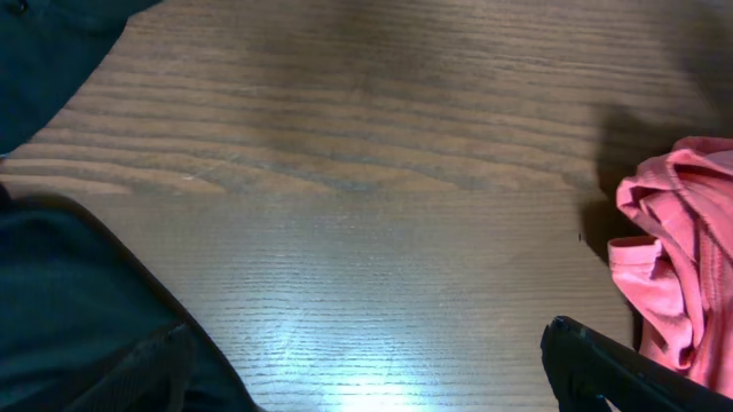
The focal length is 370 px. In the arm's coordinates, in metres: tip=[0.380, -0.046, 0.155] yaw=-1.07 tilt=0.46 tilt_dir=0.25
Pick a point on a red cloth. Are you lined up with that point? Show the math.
Red cloth: pixel (670, 264)
Going straight down, the gripper lands at: (337, 252)
Gap right in the image ~ 0.213 m
Gap up in the image ~ -0.003 m
Image right, in the arm's axes = (cos(yaw), sin(yaw)) = (cos(-1.07), sin(-1.07)) = (0.480, -0.877)
Image up, in the arm's axes = (-sin(yaw), cos(yaw)) = (0.877, 0.480)
Move = gap right * image right + gap up * image up = 0.213 * (0.480, -0.877) + (-0.003) * (0.877, 0.480) = (0.100, -0.188) m
Target = tip + move = (0.380, -0.046) + (0.100, -0.188) = (0.480, -0.234) m
Length of the move = sqrt(0.100**2 + (-0.188)**2) = 0.213 m
Lined up (within 0.02 m)? 0.213 >= 0.02, so no
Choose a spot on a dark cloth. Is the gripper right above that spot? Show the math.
Dark cloth: pixel (60, 33)
Going straight down, the gripper lands at: (337, 252)
Gap right in the image ~ -0.171 m
Gap up in the image ~ 0.136 m
Image right, in the arm's axes = (cos(yaw), sin(yaw)) = (cos(-1.07), sin(-1.07)) = (0.480, -0.877)
Image up, in the arm's axes = (-sin(yaw), cos(yaw)) = (0.877, 0.480)
Move = gap right * image right + gap up * image up = -0.171 * (0.480, -0.877) + 0.136 * (0.877, 0.480) = (0.037, 0.215) m
Target = tip + move = (0.380, -0.046) + (0.037, 0.215) = (0.417, 0.169) m
Length of the move = sqrt(0.037**2 + 0.215**2) = 0.218 m
Lined up (within 0.02 m)? 0.218 >= 0.02, so no
